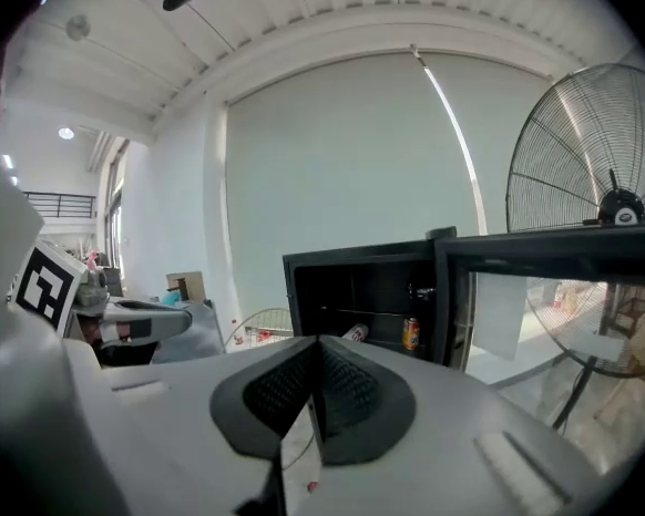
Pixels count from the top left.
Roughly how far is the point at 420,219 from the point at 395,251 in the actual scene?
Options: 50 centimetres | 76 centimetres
76 centimetres
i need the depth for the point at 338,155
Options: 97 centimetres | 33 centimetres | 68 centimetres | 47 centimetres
97 centimetres
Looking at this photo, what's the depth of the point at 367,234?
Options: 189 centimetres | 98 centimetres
98 centimetres
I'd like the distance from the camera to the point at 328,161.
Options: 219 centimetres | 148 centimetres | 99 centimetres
99 centimetres
